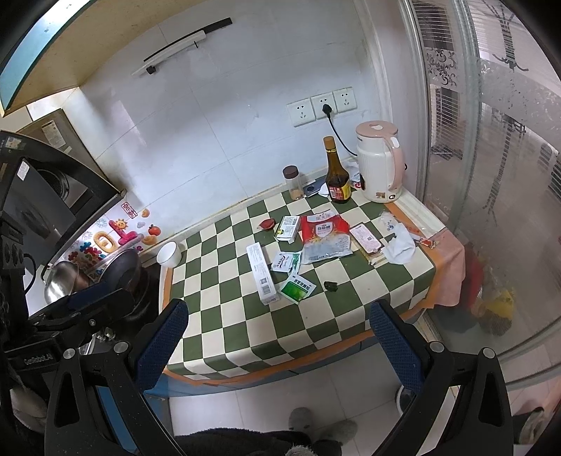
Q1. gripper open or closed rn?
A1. It's open, with the two jaws spread apart.

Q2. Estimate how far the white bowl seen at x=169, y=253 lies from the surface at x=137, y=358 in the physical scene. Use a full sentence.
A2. The surface at x=137, y=358 and the white bowl seen at x=169, y=253 are 803 mm apart.

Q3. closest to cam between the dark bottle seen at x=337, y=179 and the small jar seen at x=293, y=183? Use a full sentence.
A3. Measured from the camera, the closer of the dark bottle seen at x=337, y=179 and the small jar seen at x=293, y=183 is the dark bottle.

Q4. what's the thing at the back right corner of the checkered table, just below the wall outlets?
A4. a white and pink electric kettle

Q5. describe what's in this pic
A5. A gripper's black jaws reach toward a green and white checkered tabletop holding assorted packets, boxes, a bottle and a kettle against a white tiled wall.

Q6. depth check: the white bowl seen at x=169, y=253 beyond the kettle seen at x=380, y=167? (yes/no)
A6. Yes.

